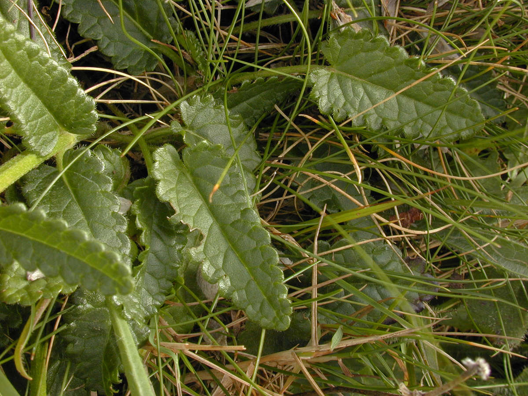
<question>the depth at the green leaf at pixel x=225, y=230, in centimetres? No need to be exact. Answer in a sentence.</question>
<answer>In camera coordinates, the green leaf at pixel x=225, y=230 has a depth of 15 centimetres.</answer>
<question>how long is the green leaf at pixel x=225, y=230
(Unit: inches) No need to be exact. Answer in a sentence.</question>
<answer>The object referred to as the green leaf at pixel x=225, y=230 is roughly 2 inches long.</answer>
